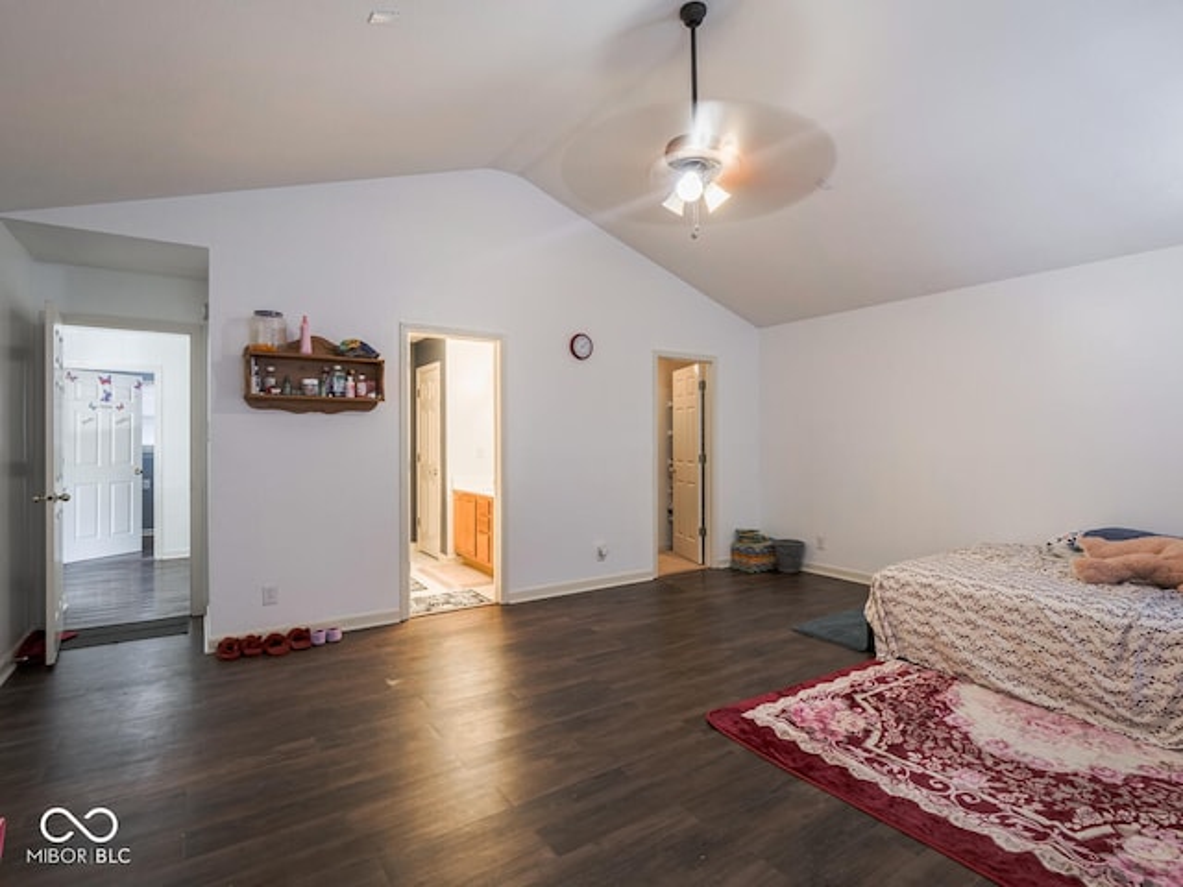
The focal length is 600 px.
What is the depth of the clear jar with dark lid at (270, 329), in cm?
376.8
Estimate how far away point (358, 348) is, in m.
3.996
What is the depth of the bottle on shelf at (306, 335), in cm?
380.1
